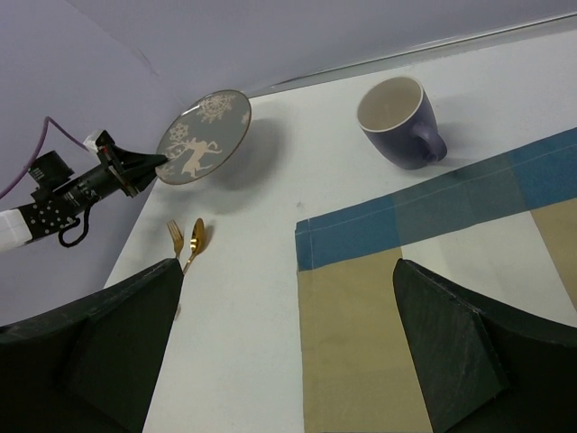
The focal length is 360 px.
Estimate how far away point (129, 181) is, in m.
0.634
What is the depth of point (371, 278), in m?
0.429
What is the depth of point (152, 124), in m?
0.906
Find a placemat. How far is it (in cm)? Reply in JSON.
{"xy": [489, 225], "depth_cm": 37.7}
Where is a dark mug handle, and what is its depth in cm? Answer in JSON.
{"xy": [435, 144], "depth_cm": 37.3}
